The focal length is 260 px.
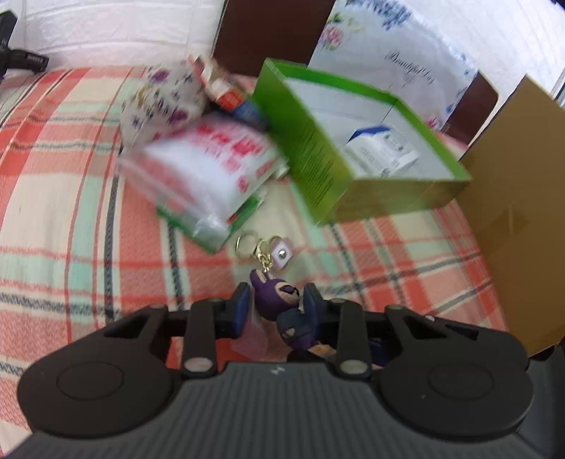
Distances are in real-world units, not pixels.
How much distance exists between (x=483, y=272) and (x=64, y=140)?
562 millimetres

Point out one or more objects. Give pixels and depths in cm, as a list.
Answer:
- floral pouch (162, 99): 16.6 cm
- green box (318, 148): 21.8 cm
- plaid blanket (71, 212): 16.0 cm
- red-and-white packet (212, 166): 17.6 cm

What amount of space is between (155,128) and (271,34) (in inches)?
12.06

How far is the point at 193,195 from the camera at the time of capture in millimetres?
168

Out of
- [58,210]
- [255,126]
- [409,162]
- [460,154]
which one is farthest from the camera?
[460,154]

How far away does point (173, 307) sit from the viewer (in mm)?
157

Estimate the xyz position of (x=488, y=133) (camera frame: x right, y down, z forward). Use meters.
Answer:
(0.360, -0.161, 0.316)

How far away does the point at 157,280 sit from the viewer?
163mm

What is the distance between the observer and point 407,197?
0.879 ft

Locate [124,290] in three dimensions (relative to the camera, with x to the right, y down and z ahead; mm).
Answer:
(-99, 40, 149)

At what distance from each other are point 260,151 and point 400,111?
351 millimetres

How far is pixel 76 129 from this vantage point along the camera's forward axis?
206 mm

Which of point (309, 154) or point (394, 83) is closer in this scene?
point (309, 154)

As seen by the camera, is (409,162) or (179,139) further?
(409,162)

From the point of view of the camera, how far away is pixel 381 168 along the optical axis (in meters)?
0.31

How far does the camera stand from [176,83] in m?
0.21

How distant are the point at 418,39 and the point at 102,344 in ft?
2.11

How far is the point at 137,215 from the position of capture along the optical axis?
0.18 m
